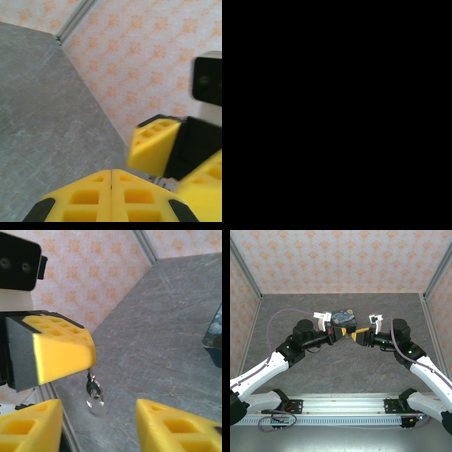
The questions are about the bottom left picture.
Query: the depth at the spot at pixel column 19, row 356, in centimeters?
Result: around 12 cm
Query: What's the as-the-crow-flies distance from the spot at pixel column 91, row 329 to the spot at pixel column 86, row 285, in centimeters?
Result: around 19 cm
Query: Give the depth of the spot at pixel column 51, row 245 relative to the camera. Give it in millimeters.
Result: around 634 mm
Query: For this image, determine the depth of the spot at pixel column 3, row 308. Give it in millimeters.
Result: around 155 mm
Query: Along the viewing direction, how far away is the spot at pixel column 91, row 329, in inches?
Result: around 31 in
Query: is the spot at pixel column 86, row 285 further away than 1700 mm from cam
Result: no
